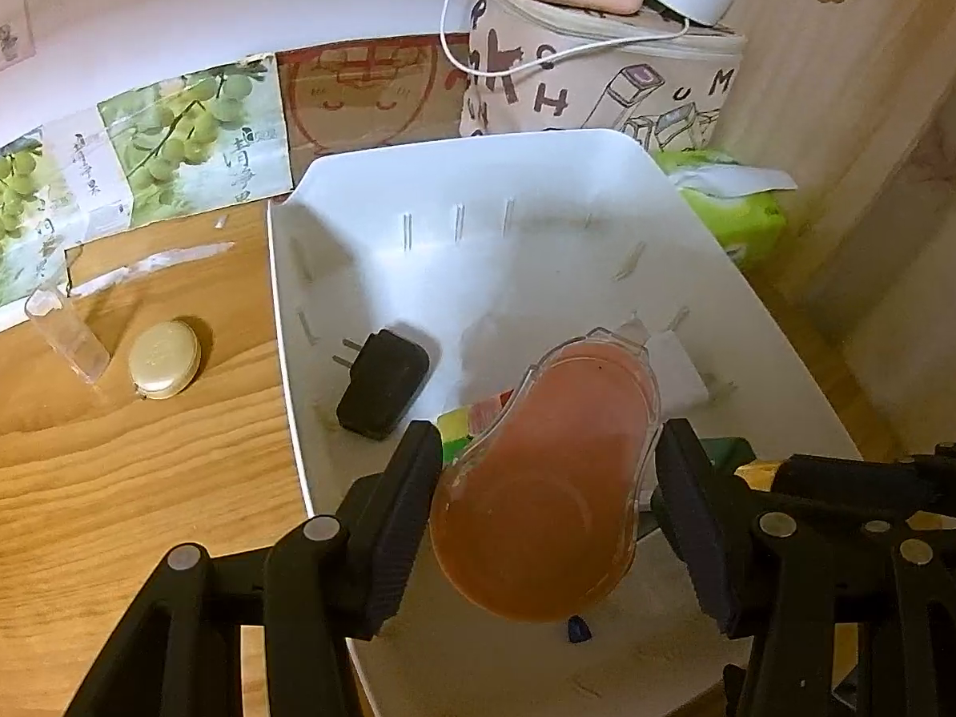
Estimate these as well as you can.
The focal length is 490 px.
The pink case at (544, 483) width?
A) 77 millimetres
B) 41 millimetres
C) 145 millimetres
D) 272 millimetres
B) 41 millimetres
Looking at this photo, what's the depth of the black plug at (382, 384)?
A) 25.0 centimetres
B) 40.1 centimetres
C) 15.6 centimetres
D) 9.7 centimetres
A) 25.0 centimetres
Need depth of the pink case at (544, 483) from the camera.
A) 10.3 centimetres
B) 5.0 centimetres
A) 10.3 centimetres
